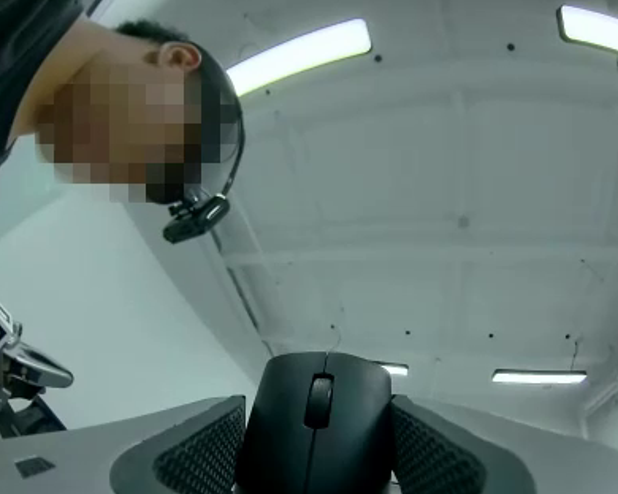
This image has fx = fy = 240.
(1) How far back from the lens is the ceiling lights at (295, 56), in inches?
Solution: 48.4
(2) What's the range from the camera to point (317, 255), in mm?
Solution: 2712
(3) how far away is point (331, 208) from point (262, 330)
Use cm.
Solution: 254.3
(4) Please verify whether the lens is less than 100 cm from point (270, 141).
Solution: No
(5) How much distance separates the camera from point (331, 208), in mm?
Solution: 2545
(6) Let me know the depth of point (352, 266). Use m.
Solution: 2.816
